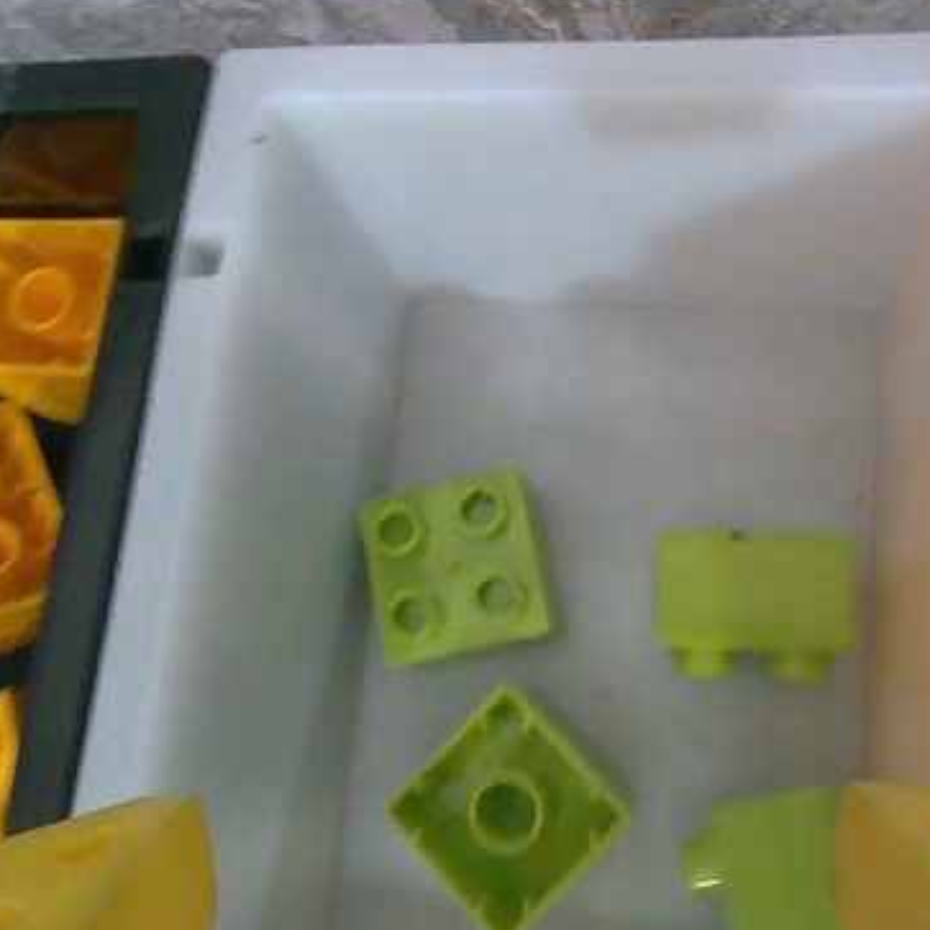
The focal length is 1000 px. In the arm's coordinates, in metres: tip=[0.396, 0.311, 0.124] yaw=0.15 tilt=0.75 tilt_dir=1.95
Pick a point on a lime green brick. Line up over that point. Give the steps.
Lime green brick: pixel (511, 815)
Going straight down, the gripper lands at: (622, 797)
Gap right in the picture ≈ -0.020 m
Gap up in the picture ≈ -0.002 m
Picture right, in the arm's axes = (cos(yaw), sin(yaw)) = (cos(0.15), sin(0.15)) = (0.989, 0.149)
Picture up, in the arm's axes = (-sin(yaw), cos(yaw)) = (-0.149, 0.989)
Move = gap right * picture right + gap up * picture up = -0.020 * (0.989, 0.149) + (-0.002) * (-0.149, 0.989) = (-0.019, -0.005) m
New position = tip + move = (0.396, 0.311) + (-0.019, -0.005) = (0.377, 0.306) m
Distance to move = sqrt((-0.019)^2 + (-0.005)^2) = 0.01965 m
Lined up before moving (within 0.02 m)? 0.01965 < 0.02, so yes
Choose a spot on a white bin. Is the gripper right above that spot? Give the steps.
White bin: pixel (731, 280)
Going straight down, the gripper lands at: (622, 797)
Gap right in the picture ≈ 0.025 m
Gap up in the picture ≈ 0.094 m
Picture right, in the arm's axes = (cos(yaw), sin(yaw)) = (cos(0.15), sin(0.15)) = (0.989, 0.149)
Picture up, in the arm's axes = (-sin(yaw), cos(yaw)) = (-0.149, 0.989)
Move = gap right * picture right + gap up * picture up = 0.025 * (0.989, 0.149) + 0.094 * (-0.149, 0.989) = (0.011, 0.097) m
New position = tip + move = (0.396, 0.311) + (0.011, 0.097) = (0.407, 0.408) m
Distance to move = sqrt(0.011^2 + 0.097^2) = 0.098 m
Lined up (within 0.02 m)? 0.098 >= 0.02, so no
